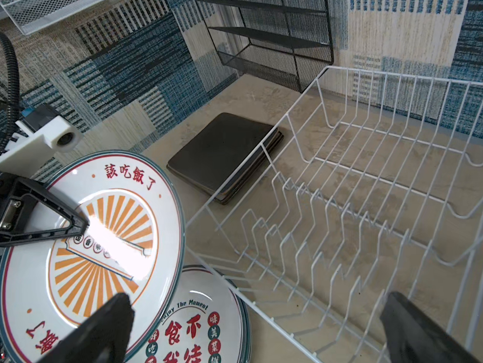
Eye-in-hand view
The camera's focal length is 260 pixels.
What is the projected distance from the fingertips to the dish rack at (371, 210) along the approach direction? approximately 11.7 inches
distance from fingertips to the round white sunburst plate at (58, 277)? approximately 10.7 inches
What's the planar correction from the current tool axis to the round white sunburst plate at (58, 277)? left: 7.9 inches, down: 5.1 inches
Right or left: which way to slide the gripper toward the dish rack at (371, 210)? right
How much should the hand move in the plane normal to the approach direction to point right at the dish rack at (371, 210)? right: 7.7 inches, down: 7.0 inches
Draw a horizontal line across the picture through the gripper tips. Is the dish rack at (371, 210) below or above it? above
